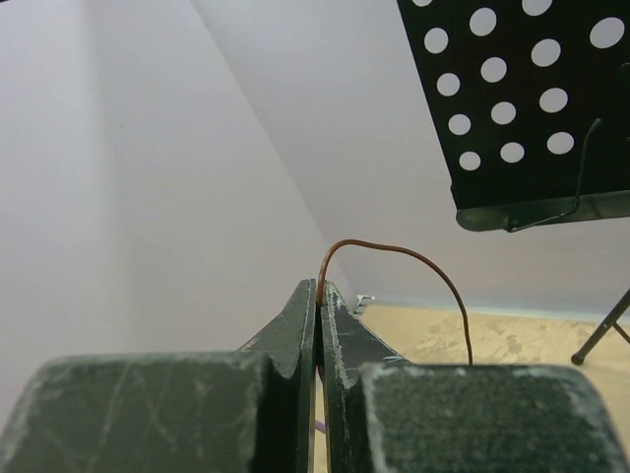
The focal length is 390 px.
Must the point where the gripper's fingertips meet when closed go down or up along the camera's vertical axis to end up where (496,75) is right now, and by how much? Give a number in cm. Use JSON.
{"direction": "up", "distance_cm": 17.4}

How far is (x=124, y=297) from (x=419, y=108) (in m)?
0.614

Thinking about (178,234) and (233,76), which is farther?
(233,76)

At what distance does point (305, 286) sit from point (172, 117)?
0.718 meters

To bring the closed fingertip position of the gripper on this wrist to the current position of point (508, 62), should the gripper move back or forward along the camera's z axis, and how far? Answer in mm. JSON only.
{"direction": "forward", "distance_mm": 199}

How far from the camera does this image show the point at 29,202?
1.867 feet

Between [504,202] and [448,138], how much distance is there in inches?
3.73

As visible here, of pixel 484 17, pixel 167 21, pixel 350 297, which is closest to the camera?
pixel 484 17

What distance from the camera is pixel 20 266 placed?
559mm

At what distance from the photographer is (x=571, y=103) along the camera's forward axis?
1.127 ft

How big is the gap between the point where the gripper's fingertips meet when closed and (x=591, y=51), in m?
0.329

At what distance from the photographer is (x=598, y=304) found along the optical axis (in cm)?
75.1

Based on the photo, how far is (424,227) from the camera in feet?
2.815

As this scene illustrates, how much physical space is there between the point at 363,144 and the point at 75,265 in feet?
1.859

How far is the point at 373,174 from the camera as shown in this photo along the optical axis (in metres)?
0.838

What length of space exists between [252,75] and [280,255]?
0.409 metres

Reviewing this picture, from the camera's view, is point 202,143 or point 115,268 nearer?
point 115,268

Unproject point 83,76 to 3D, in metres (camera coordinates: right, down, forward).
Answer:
(-0.393, -0.272, 0.628)

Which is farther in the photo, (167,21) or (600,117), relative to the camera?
(167,21)

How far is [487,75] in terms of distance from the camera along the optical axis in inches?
14.27

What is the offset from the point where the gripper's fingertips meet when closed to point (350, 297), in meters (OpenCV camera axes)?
(0.084, 0.142, 0.992)

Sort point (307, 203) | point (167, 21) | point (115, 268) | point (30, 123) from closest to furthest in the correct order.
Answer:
point (30, 123), point (115, 268), point (167, 21), point (307, 203)

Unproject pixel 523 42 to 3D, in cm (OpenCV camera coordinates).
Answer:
(17.5, -17.4, 33.4)

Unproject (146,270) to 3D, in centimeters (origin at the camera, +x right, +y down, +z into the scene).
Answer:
(-31.9, 5.0, 69.6)

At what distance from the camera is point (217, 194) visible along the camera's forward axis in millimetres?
812

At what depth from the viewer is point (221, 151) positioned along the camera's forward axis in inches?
32.44

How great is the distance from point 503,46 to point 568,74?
6.0cm
